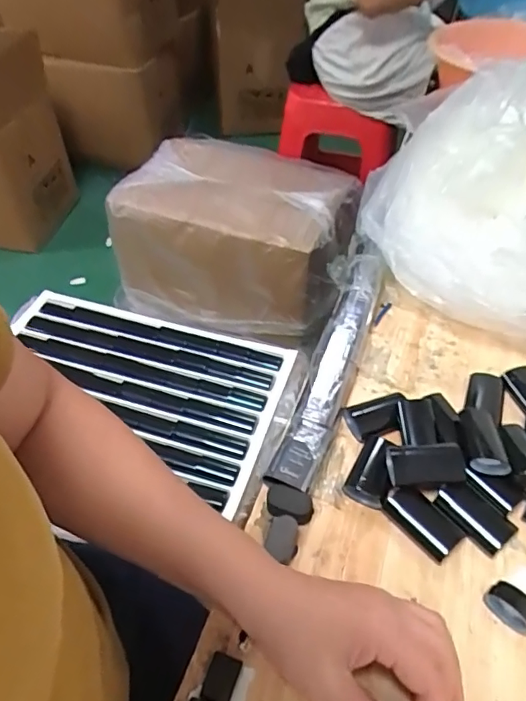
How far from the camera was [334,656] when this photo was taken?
11.51 inches

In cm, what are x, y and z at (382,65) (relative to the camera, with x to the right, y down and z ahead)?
(29.4, -69.8, 127.9)

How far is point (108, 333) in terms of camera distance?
0.936 m

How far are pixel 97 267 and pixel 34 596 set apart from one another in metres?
1.639

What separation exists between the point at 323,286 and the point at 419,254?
2.176 ft

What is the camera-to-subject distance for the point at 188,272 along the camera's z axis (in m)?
1.307

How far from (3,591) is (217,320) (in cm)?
118.2

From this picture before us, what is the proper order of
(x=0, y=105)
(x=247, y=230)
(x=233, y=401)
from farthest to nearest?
(x=0, y=105) → (x=247, y=230) → (x=233, y=401)

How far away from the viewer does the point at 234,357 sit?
90.1 centimetres

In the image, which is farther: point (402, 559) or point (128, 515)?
point (402, 559)

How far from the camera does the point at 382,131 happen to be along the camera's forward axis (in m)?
1.446

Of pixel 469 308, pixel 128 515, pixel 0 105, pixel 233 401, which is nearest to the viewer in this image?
pixel 128 515

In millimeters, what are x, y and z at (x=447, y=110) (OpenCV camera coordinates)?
(244, -318, 689)

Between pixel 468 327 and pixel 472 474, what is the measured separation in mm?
192

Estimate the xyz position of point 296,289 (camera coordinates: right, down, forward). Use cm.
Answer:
(8.0, -14.4, 122.7)

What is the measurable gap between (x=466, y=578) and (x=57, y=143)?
6.196 ft

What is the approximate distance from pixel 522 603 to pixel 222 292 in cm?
105.4

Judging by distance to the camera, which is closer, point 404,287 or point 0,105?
point 404,287

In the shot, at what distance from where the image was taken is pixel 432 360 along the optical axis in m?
0.534

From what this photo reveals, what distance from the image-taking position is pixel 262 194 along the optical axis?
4.266 ft

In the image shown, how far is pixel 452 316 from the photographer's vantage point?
1.778 feet

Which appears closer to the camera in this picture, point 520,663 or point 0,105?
point 520,663

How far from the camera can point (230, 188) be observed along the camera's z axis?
1.315 meters
